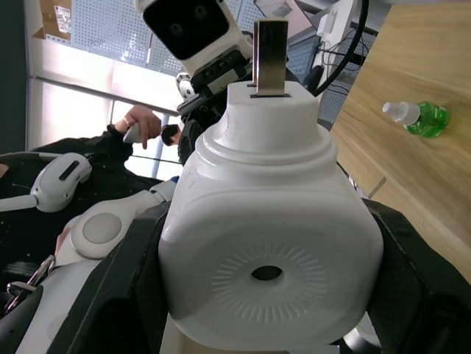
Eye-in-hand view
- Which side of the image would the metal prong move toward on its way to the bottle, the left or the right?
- Right
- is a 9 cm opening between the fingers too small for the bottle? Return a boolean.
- False
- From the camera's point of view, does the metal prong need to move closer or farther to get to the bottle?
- Farther
